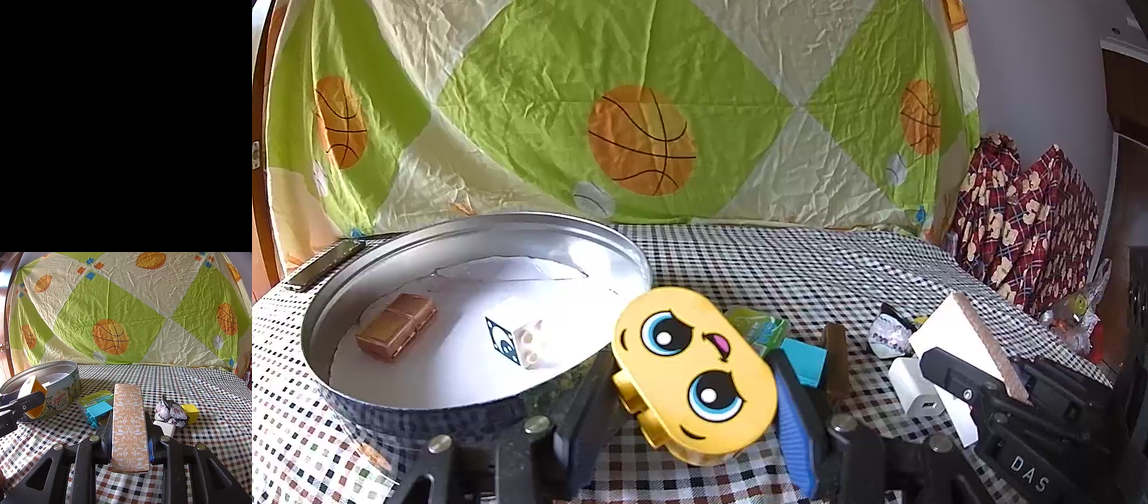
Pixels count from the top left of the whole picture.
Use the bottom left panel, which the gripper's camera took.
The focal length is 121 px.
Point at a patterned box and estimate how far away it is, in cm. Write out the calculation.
Pixel: (129, 425)
Opposite edges: (112, 428), (146, 429)
Apparent span = √((146 − 112)² + (429 − 428)²) = 34 px
True span ≈ 2.4 cm
Depth = focal length × true span / apparent span = 121 × 2.4 / 34 = 8.5 cm
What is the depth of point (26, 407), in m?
0.102
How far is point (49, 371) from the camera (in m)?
0.397
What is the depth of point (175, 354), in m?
0.478
